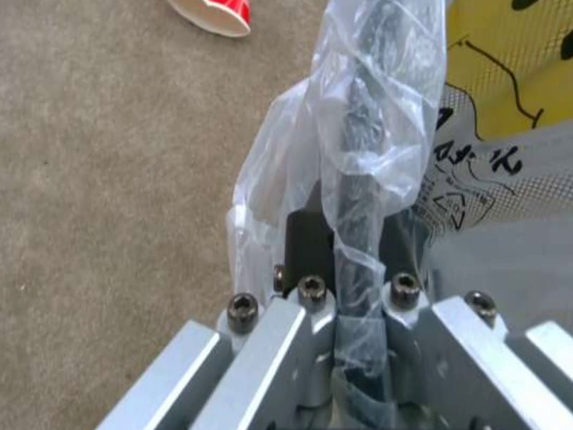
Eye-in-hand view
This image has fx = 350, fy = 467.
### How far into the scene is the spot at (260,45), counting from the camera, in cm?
61.3 cm

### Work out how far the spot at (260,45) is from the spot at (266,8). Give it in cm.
7.8 cm

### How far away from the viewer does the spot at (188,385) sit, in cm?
7.4 cm

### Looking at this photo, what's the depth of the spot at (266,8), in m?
0.651 m

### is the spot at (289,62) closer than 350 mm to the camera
no

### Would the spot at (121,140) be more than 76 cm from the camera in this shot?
no

